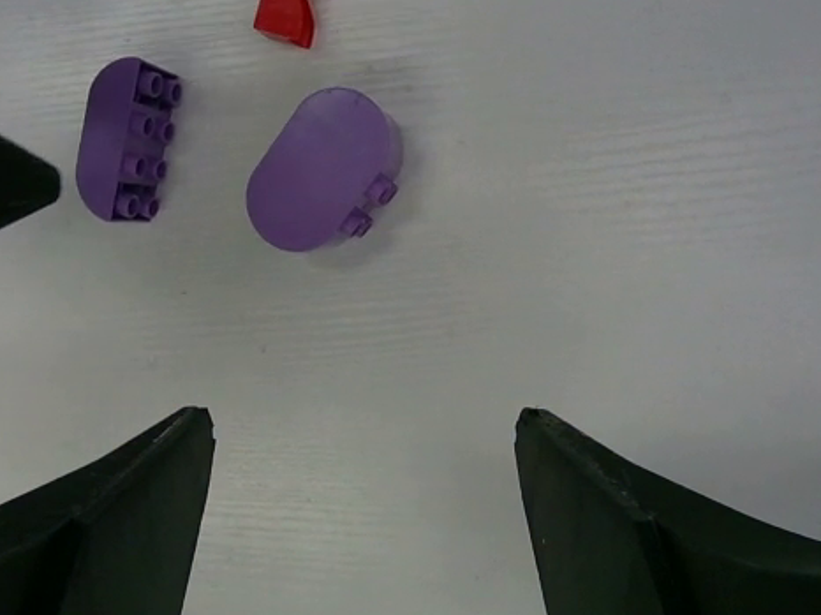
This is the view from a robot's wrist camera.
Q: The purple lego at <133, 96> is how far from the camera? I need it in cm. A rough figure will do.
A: 26
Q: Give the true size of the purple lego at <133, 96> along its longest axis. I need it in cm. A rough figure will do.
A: 6
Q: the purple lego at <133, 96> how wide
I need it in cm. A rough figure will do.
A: 3
